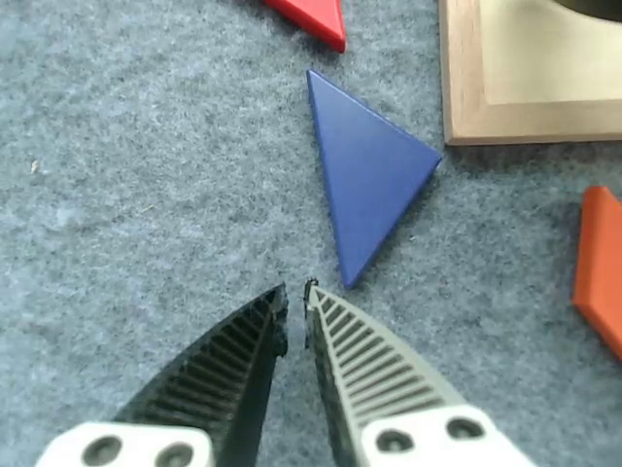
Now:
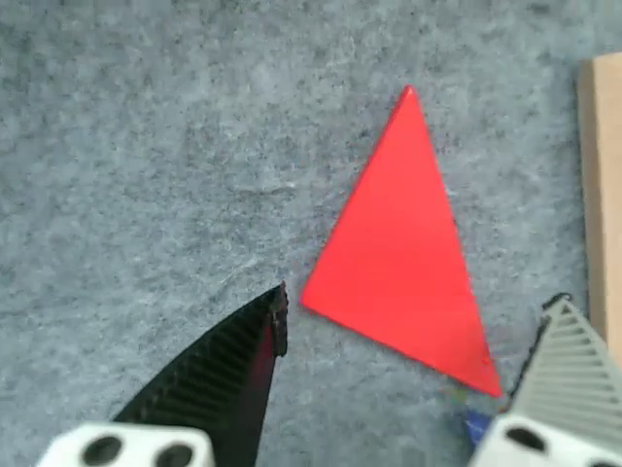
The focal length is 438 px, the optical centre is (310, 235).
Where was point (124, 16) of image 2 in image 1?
out of view
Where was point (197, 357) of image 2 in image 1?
on the gripper
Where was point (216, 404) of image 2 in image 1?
on the gripper
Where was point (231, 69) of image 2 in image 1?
out of view
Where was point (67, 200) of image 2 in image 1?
out of view
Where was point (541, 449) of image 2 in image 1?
on the gripper
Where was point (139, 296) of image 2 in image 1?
out of view
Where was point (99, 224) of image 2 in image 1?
out of view
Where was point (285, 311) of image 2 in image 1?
on the gripper
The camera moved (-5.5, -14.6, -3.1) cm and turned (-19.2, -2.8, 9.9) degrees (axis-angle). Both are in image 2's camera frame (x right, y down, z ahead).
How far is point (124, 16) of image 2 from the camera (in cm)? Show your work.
Same point in image 1: out of view, so can't triangulate
Depth ≈ 12.0 cm
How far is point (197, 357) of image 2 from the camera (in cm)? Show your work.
Same point in image 1: it moves with the camera, so can't triangulate
Depth ≈ 9.7 cm
